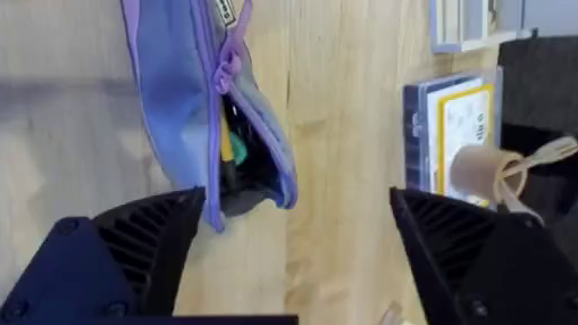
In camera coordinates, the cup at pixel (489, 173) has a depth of 446 millimeters.
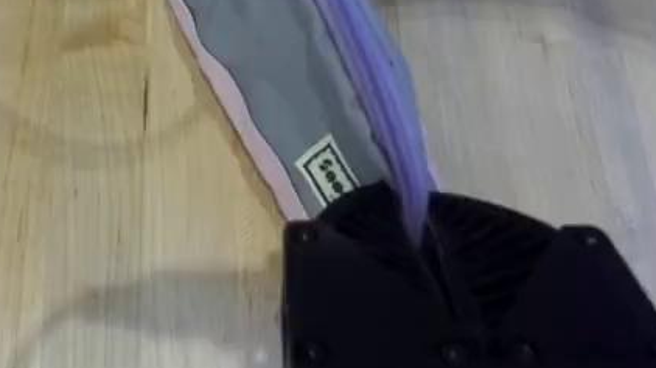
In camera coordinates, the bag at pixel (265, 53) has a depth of 224 millimeters.
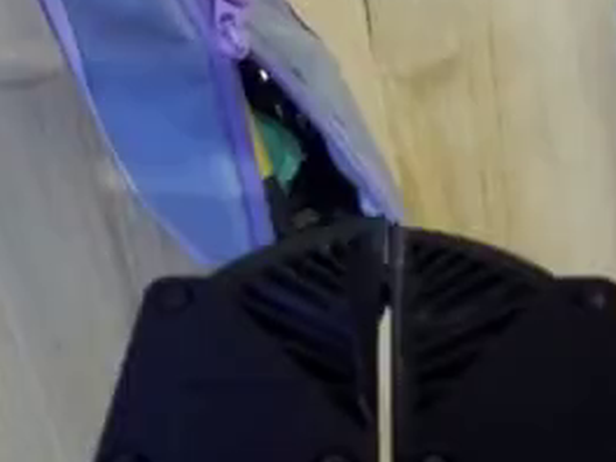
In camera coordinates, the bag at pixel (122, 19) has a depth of 285 millimeters.
